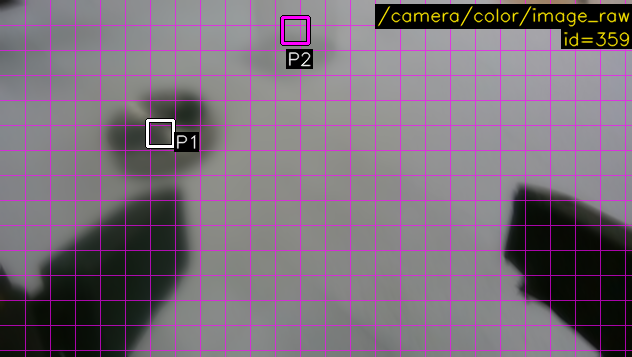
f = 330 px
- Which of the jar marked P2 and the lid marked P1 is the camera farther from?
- Between the jar marked P2 and the lid marked P1, the one lying at greater depth is the jar.
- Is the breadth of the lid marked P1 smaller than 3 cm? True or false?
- False
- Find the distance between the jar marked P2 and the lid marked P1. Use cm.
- The real-world distance between the jar marked P2 and the lid marked P1 is approximately 14.6 cm.
